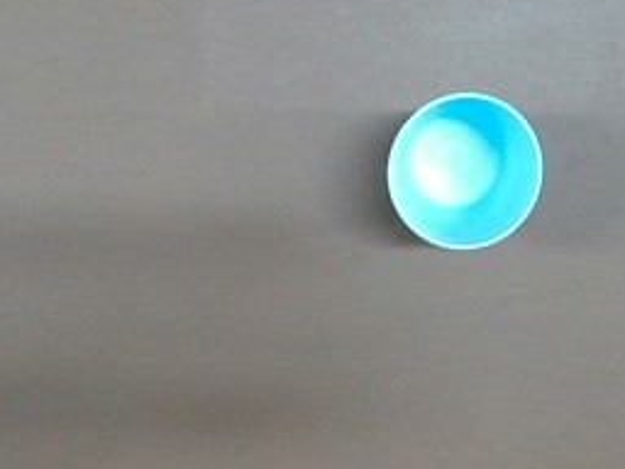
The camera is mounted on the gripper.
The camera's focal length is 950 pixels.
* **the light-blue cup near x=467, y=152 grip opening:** 8 cm
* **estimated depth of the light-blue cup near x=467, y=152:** 53 cm
